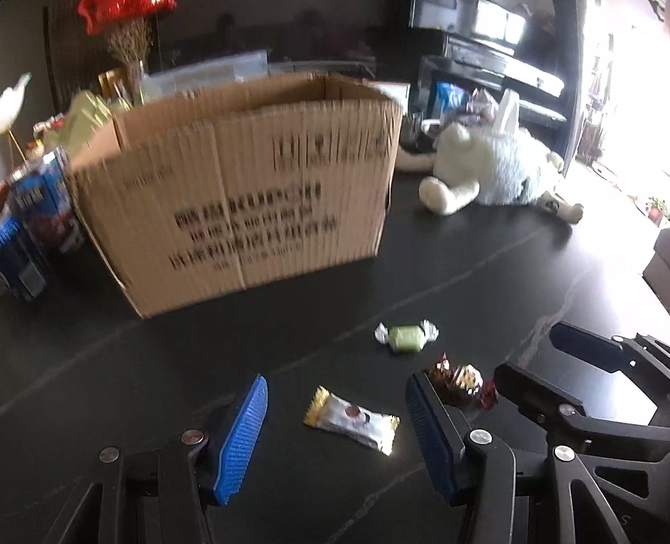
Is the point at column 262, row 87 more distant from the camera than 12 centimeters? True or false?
true
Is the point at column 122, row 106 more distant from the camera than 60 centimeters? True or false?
false
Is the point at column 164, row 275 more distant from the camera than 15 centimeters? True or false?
true
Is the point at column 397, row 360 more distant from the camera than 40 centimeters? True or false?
false
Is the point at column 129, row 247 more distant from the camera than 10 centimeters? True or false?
true
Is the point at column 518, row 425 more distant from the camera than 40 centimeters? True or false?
false
